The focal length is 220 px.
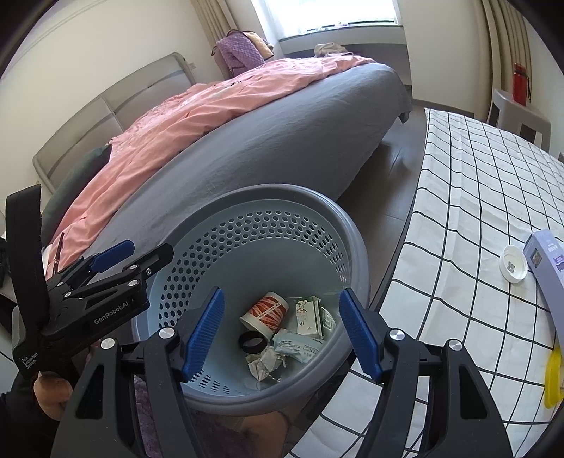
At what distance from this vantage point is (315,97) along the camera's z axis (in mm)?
475

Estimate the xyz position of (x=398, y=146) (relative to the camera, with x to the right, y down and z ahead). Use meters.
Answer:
(0.679, -0.529, 1.059)

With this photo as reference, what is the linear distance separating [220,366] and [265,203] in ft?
0.882

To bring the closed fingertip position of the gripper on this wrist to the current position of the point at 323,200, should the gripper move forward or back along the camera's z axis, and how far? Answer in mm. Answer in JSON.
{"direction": "forward", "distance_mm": 93}

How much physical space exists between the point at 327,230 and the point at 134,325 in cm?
24.1

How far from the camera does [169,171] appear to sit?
0.373 m

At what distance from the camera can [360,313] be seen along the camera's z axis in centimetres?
9.1

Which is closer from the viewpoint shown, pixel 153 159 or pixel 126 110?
pixel 153 159

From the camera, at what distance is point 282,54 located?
6.077 ft

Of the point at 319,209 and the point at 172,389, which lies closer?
the point at 172,389

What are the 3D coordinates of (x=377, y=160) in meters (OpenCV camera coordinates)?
(0.502, -0.398, 1.011)

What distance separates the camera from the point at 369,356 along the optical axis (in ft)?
0.234

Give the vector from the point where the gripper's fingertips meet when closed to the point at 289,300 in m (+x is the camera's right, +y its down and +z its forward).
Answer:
(0.013, 0.091, 0.285)

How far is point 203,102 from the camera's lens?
49.6cm

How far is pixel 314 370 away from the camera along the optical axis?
0.394 ft

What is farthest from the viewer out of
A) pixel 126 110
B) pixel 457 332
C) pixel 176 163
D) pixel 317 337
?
pixel 126 110

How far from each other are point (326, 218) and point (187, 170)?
27.8cm

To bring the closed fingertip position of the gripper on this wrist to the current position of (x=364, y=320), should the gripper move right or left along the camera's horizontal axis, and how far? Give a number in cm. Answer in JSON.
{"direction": "right", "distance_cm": 3.5}

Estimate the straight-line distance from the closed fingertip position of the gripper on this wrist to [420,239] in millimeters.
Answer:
133

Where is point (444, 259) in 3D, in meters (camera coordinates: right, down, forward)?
(0.143, 0.021, 0.151)

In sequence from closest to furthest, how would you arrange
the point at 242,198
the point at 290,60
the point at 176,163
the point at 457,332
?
the point at 457,332, the point at 242,198, the point at 176,163, the point at 290,60

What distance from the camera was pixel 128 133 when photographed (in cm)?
132.2

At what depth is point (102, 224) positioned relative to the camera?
34.5 centimetres

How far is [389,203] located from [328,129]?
504mm

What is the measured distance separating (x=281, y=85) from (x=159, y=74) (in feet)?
6.500

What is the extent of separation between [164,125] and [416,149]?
124.5cm

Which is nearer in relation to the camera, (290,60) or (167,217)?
(167,217)
